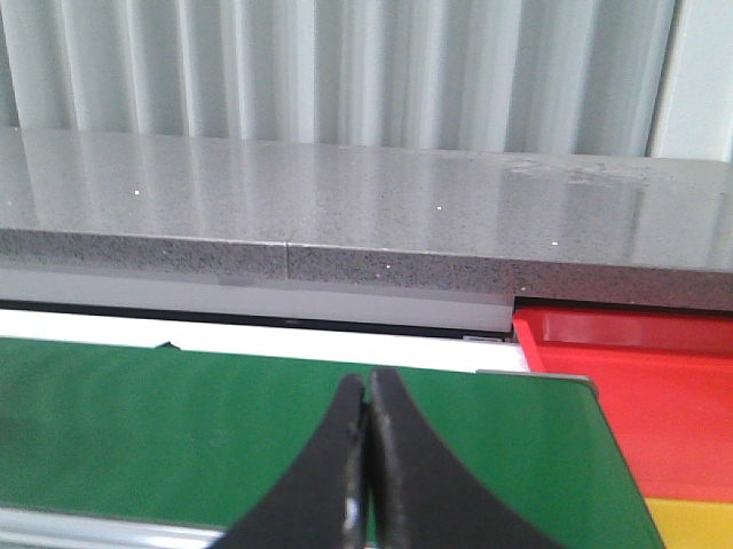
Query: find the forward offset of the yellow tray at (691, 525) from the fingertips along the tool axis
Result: 14.6 cm
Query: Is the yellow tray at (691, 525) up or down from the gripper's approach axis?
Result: down
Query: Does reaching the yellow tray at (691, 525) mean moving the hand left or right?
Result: right
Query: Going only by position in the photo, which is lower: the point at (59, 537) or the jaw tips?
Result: the point at (59, 537)
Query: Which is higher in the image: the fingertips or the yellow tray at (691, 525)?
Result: the fingertips
